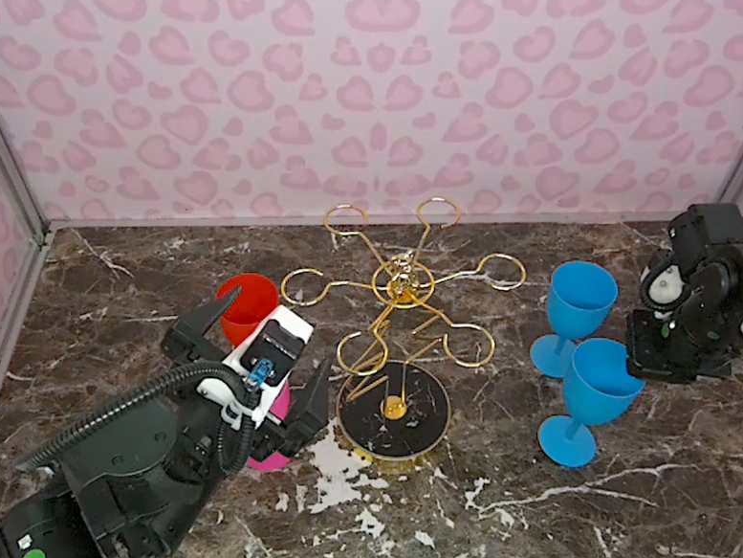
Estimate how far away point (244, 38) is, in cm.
100.9
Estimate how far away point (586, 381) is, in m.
0.809
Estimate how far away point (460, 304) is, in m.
1.120
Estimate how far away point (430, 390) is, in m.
0.997
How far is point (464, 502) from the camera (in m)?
0.915
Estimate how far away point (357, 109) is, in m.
1.098
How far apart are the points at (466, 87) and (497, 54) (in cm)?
6.9
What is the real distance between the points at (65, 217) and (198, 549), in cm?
66.3
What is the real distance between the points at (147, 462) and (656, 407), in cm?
81.4
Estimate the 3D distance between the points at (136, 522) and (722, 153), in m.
1.105
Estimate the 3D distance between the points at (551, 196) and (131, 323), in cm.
73.5
